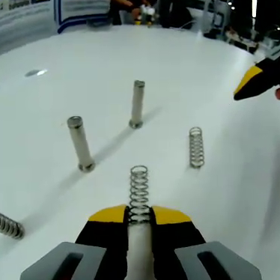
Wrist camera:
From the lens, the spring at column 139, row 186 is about 13.8 cm away.
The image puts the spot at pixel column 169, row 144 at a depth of 17.7 cm.
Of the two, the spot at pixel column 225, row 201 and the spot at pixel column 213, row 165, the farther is the spot at pixel column 213, row 165.
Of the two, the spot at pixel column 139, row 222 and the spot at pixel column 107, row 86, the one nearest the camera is the spot at pixel column 139, row 222.
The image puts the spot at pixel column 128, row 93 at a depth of 24.6 cm.
